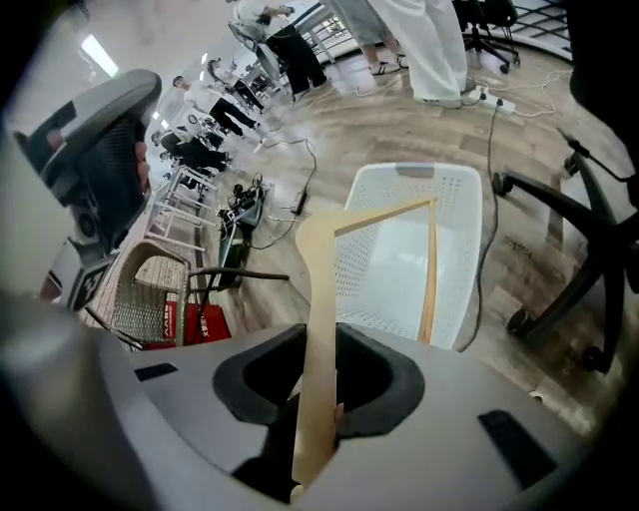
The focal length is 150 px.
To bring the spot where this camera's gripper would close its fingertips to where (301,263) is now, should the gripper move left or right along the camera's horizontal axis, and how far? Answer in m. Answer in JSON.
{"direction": "left", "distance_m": 0.082}

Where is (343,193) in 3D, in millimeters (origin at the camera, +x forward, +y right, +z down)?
(611, 94, -244)

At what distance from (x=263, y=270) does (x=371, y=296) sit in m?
0.599

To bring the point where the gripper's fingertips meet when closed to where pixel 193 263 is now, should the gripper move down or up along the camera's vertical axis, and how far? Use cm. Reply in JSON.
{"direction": "down", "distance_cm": 9.9}

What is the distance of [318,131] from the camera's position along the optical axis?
0.894 meters

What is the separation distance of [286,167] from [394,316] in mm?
1076

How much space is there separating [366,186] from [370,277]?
0.260 meters

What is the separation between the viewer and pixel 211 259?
1412mm

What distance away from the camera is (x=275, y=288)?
702 mm

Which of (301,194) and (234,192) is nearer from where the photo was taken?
(301,194)

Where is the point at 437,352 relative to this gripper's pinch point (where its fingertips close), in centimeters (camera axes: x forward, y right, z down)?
(-4.9, 6.6, -0.1)

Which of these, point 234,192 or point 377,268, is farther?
point 234,192

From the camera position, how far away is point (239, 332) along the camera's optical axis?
0.802 m

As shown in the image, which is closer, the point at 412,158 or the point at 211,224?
the point at 412,158

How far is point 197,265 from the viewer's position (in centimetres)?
150.3

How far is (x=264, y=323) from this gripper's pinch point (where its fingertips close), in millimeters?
718

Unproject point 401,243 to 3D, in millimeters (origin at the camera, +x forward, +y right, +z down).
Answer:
(415, 235, -24)

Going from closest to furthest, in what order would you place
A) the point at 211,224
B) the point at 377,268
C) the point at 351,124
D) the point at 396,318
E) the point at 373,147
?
the point at 396,318, the point at 377,268, the point at 373,147, the point at 351,124, the point at 211,224

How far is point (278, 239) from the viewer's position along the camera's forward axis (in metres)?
0.787

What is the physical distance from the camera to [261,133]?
67.24 inches

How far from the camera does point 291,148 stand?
3.375 ft

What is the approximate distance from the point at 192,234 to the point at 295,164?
219.9cm

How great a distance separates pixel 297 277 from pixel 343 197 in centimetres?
39.5

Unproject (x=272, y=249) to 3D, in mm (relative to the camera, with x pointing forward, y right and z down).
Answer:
(795, -267, -12)

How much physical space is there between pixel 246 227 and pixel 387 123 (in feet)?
3.293

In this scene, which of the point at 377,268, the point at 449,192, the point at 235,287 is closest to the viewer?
the point at 449,192

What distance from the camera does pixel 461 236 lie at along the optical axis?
12.38 inches
